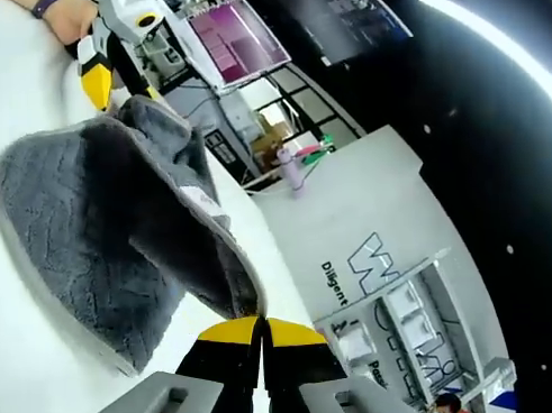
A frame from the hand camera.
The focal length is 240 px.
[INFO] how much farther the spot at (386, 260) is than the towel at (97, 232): 235.5 cm.
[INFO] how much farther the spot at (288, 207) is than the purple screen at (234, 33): 222.6 cm.
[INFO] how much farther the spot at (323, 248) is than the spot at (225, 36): 207.7 cm.
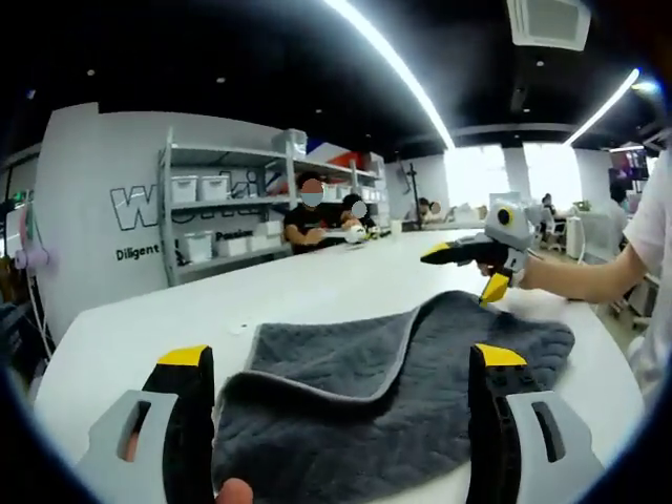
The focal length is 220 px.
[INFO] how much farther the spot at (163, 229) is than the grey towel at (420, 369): 166.2 cm.
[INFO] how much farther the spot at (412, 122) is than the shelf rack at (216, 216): 143.7 cm.
